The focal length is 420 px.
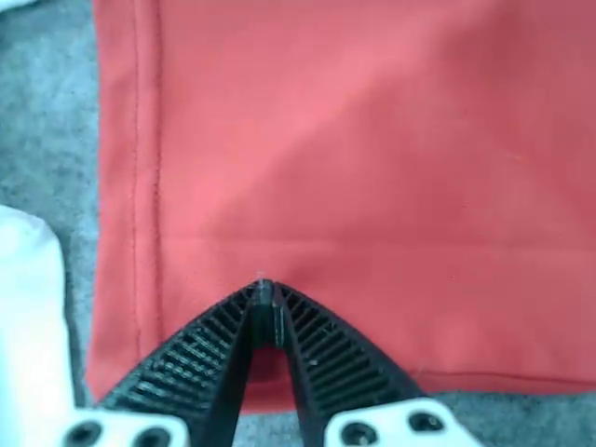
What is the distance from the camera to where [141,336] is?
13.0 centimetres

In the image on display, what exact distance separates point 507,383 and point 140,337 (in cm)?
11.6

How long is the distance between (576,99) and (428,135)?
0.052m

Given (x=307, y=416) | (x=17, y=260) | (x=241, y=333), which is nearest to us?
(x=307, y=416)

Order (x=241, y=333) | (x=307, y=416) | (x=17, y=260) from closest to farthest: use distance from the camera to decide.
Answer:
1. (x=307, y=416)
2. (x=241, y=333)
3. (x=17, y=260)

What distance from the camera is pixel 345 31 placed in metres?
0.138

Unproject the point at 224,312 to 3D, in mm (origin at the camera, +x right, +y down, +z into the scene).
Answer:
(-16, 24, 109)

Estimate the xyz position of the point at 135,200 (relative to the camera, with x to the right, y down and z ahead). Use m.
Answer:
(-0.048, -0.006, 0.133)

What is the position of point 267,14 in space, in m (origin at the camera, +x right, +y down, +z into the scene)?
(-0.006, -0.066, 0.137)

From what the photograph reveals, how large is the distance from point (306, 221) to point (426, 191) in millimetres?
40

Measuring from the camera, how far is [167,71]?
0.443 ft

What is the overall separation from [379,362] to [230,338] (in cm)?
3.5

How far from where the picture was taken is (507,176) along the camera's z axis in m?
0.138

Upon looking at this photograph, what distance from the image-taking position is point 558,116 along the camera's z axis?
0.140m

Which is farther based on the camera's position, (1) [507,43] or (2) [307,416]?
(1) [507,43]

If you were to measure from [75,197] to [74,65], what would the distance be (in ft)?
0.137

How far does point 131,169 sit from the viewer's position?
13.4cm

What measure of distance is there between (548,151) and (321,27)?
0.084 meters

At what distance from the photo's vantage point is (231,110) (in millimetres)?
135

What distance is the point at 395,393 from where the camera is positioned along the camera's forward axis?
8.4 centimetres

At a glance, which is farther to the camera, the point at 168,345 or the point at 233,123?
the point at 233,123

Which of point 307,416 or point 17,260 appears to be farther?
point 17,260

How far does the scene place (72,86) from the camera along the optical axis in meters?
0.134
